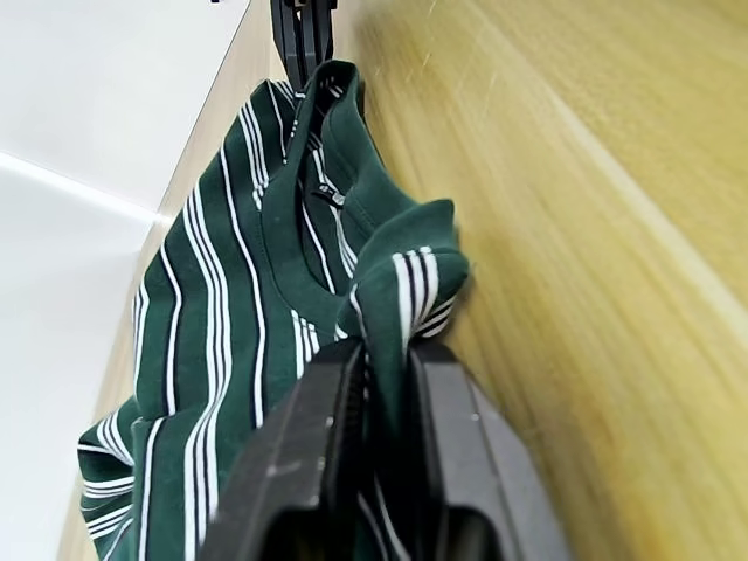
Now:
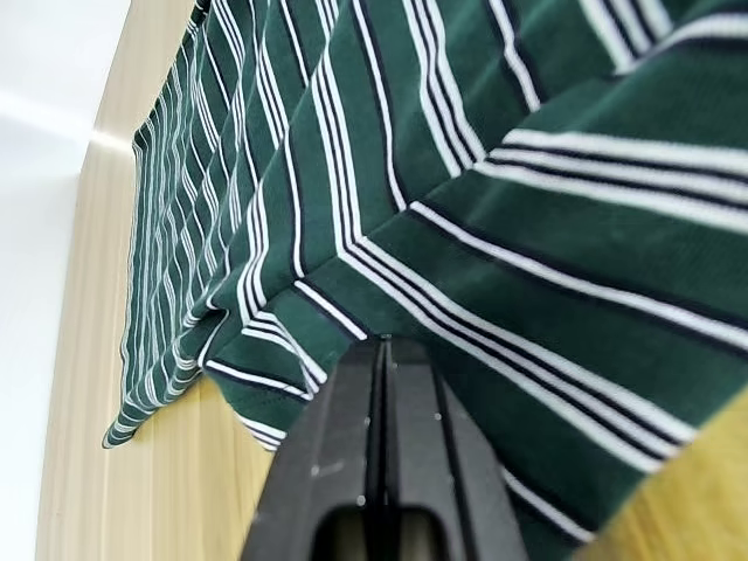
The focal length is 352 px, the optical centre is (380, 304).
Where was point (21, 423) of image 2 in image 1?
[44, 504]
